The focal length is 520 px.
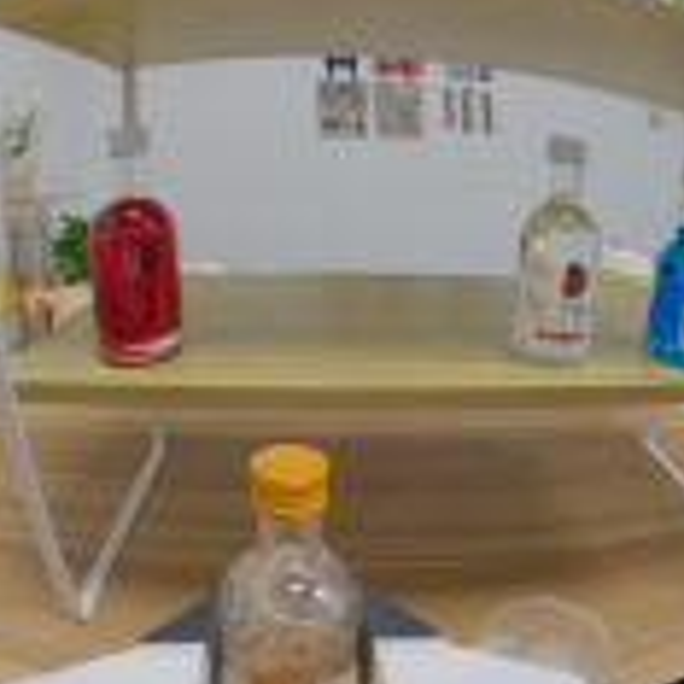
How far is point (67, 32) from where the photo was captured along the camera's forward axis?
192 millimetres

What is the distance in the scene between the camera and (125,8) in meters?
0.176

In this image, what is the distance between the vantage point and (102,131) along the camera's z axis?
180.0cm

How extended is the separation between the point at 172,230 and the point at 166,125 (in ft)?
6.273

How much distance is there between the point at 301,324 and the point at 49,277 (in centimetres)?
49.2

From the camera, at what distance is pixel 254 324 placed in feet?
0.855

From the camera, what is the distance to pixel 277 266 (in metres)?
2.037

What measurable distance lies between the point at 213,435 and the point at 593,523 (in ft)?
1.113

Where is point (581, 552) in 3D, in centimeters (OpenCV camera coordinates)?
(17.5, 14.7, 31.3)

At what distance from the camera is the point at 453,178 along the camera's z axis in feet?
6.397

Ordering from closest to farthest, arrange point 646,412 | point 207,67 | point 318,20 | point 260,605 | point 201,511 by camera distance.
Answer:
point 260,605 → point 318,20 → point 201,511 → point 646,412 → point 207,67

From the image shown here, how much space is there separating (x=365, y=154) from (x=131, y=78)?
170.0 centimetres

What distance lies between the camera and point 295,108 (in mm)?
1828

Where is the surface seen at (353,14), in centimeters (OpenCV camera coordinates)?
(1.1, -16.4, 21.9)

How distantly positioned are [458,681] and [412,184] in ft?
6.613

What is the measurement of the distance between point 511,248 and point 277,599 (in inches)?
84.27

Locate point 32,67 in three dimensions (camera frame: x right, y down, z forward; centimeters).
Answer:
(-97.1, -91.3, 125.5)

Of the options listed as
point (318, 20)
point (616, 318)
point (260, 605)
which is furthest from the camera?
point (616, 318)

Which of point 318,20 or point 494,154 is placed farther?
point 494,154

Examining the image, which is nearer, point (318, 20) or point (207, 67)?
point (318, 20)

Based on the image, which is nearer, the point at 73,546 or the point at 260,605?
the point at 260,605

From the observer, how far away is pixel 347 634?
105 millimetres

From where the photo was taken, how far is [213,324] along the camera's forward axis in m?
0.260
